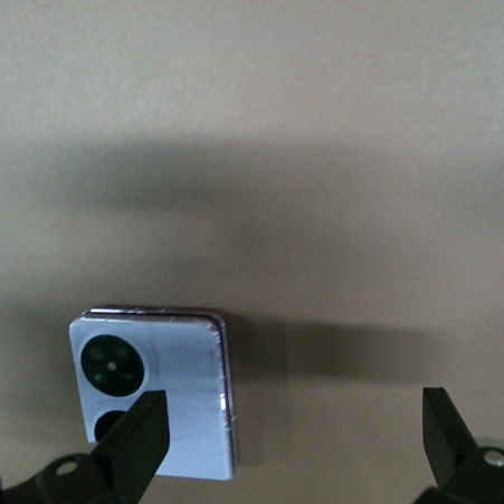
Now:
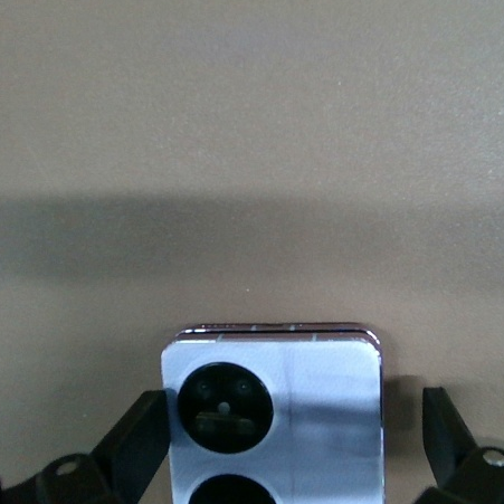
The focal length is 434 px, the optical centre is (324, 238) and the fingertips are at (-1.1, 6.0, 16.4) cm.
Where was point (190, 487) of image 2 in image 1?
[94, 419]
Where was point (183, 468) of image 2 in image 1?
[89, 406]
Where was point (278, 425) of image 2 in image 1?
[148, 380]
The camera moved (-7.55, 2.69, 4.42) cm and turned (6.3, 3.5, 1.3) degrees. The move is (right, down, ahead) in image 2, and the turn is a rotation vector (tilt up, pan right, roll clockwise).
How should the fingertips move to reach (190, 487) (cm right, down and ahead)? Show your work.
Match in image 1: (94, 419)
Lens distortion: small
With the camera's turn undone = (94, 419) rotated by (-6.3, -3.5, -1.3) degrees = (50, 492)
Parallax in x = 50 - 190 = -140 px
Pixels from centre = 50 - 324 = -274 px
Depth = (focal length · move right - pixels from centre · move ahead) / parallax = (434 · (-7.55) - (-274) · 4.42) / (-140) = (-3276.7 - (-1211.08)) / (-140) = -2065.62 / (-140) = 14.8 cm
Right of the camera = (x - centre x) · depth / focal length = (190 - 324) · 14.8 / 434 = -4.6 cm
Down from the camera = (y - centre y) · depth / focal length = (487 - 238) · 14.8 / 434 = 8.5 cm
Offset = (right, down, depth) - fingertips = (-4.6, 8.5, 14.8) - (-1.1, 6.0, 16.4) = (-3.5, 2.5, -1.6) cm
Between the fingers? no
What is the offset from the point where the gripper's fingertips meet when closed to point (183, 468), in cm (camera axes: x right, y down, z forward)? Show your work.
Match in image 1: (89, 406)
Lens distortion: small
With the camera's turn undone = (89, 406) rotated by (-6.3, -3.5, -1.3) degrees = (45, 477)
Parallax in x = 45 - 183 = -138 px
Pixels from centre = 45 - 324 = -279 px
Depth = (focal length · move right - pixels from centre · move ahead) / parallax = (434 · (-7.55) - (-279) · 4.42) / (-138) = (-3276.7 - (-1233.18)) / (-138) = -2043.52 / (-138) = 14.8 cm
Right of the camera = (x - centre x) · depth / focal length = (183 - 324) · 14.8 / 434 = -4.8 cm
Down from the camera = (y - centre y) · depth / focal length = (468 - 238) · 14.8 / 434 = 7.8 cm
Offset = (right, down, depth) - fingertips = (-4.8, 7.8, 14.8) - (-1.1, 6.0, 16.4) = (-3.7, 1.8, -1.6) cm
Between the fingers? maybe
